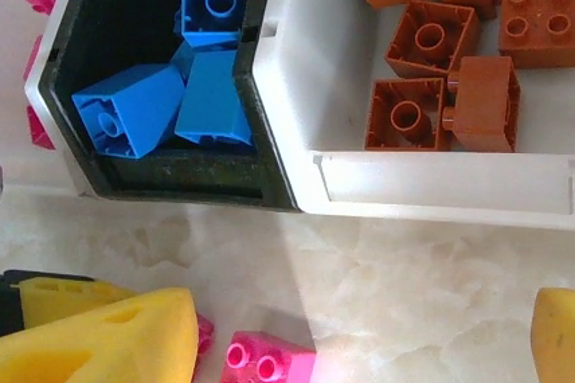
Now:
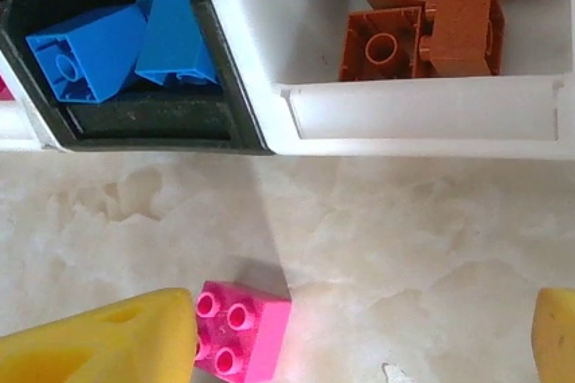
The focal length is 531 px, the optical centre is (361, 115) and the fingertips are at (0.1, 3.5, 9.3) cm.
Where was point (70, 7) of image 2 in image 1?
[111, 65]
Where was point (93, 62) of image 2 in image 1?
[134, 120]
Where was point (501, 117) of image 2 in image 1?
[520, 191]
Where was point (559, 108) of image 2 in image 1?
[574, 185]
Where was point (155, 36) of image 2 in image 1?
[194, 100]
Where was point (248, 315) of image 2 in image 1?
[277, 367]
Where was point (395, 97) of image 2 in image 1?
[420, 168]
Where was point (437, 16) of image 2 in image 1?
[459, 89]
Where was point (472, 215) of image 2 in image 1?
[489, 276]
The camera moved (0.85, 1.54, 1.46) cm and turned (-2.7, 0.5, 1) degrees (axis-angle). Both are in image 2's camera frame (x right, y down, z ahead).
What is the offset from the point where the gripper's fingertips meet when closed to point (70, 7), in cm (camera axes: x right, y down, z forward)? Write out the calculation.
Match in image 1: (111, 65)
Lens distortion: small
Corrected for the turn = (111, 65) rotated by (2.7, -0.5, -1) degrees = (103, 44)
Disparity in y = 44 - 7 = 37 px
Pixels from centre = 44 - 115 = -71 px
Depth = (focal length * move down - pixels from centre * move ahead) / disparity = (531 * 1.54 - (-71) * 1.46) / 37 = (817.74 - (-103.66)) / 37 = 921.4 / 37 = 24.9 cm
Right of the camera: about -13.8 cm
Down from the camera: about -5.2 cm
Offset = (right, down, depth) - fingertips = (-13.8, -5.2, 24.9) - (0.1, 3.5, 9.3) = (-13.9, -8.7, 15.6) cm
Between the fingers? no
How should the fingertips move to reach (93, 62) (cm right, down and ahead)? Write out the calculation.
Match in image 1: (134, 120)
Lens distortion: small
Corrected for the turn = (134, 120) rotated by (2.7, -0.5, -1) degrees = (128, 99)
Disparity in y = 99 - 62 = 37 px
Pixels from centre = 99 - 115 = -16 px
Depth = (focal length * move down - pixels from centre * move ahead) / disparity = (531 * 1.54 - (-16) * 1.46) / 37 = (817.74 - (-23.36)) / 37 = 841.1 / 37 = 22.7 cm
Right of the camera = (x - centre x) * depth / focal length = (93 - 361) * 22.7 / 531 = -11.5 cm
Down from the camera = (y - centre y) * depth / focal length = (62 - 115) * 22.7 / 531 = -2.3 cm
Offset = (right, down, depth) - fingertips = (-11.5, -2.3, 22.7) - (0.1, 3.5, 9.3) = (-11.6, -5.8, 13.4) cm
Between the fingers? no
